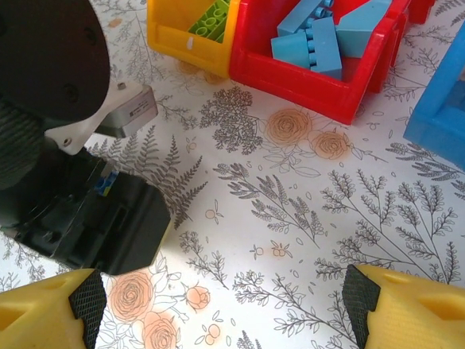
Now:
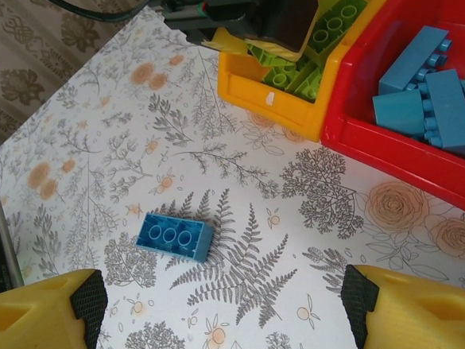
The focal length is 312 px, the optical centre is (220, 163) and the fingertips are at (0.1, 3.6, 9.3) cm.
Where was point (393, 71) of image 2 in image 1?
[287, 19]
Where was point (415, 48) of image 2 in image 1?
[305, 2]
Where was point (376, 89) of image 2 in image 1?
[275, 34]
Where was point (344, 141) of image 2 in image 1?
[247, 73]
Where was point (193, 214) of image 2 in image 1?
[122, 148]
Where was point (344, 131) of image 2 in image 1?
[246, 63]
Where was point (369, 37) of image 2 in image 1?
out of view
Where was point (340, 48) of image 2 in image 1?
out of view
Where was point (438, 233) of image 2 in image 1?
[316, 143]
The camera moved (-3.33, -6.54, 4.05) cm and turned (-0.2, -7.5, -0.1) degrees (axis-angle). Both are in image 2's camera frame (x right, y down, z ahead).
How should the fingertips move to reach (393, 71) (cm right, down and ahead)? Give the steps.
Same point in image 1: (287, 19)
Lens distortion: small
Corrected for the turn = (287, 19) rotated by (0.2, 7.5, 0.1) degrees = (332, 12)
Parallax in x = 332 - 393 = -61 px
Pixels from centre = 332 - 220 = 112 px
Depth = (focal length * move right - pixels from centre * move ahead) / parallax = (312 * (-3.33) - 112 * 4.05) / (-61) = (-1038.96 - 453.6) / (-61) = -1492.56 / (-61) = 24.5 cm
Right of the camera ≈ 13.8 cm
Down from the camera ≈ -7.3 cm
From the fingertips = (right, down, depth) - fingertips = (13.8, -7.3, 24.5) - (0.1, 3.6, 9.3) = (13.7, -10.9, 15.2) cm
If I closed now, would that point be between the fingertips? no
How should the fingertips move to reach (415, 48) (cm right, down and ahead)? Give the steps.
Same point in image 1: (305, 2)
Lens distortion: small
Corrected for the turn = (305, 2) rotated by (0.2, 7.5, 0.1) degrees = (351, -7)
Parallax in x = 351 - 415 = -64 px
Pixels from centre = 351 - 220 = 131 px
Depth = (focal length * move right - pixels from centre * move ahead) / parallax = (312 * (-3.33) - 131 * 4.05) / (-64) = (-1038.96 - 530.55) / (-64) = -1569.51 / (-64) = 24.5 cm
Right of the camera ≈ 15.6 cm
Down from the camera ≈ -9.2 cm
From the fingertips = (right, down, depth) - fingertips = (15.6, -9.2, 24.5) - (0.1, 3.6, 9.3) = (15.5, -12.8, 15.2) cm
If I closed now, would that point be between the fingertips? no
